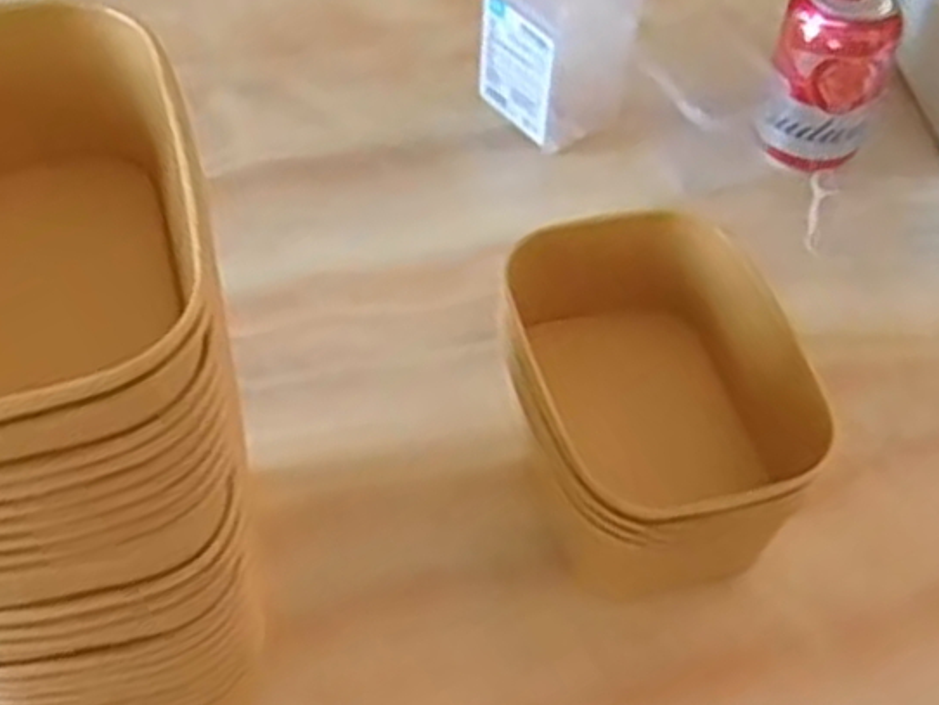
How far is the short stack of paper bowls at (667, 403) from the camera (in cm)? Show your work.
Edges: (667, 211), (667, 592)
Actual size ≈ 17.6 cm
Size in the image = 592 − 211 = 381 px
Focal length ≈ 1210 px
Depth = focal length × actual size ÷ size in the image = 1210 × 17.6 ÷ 381 = 55.9 cm
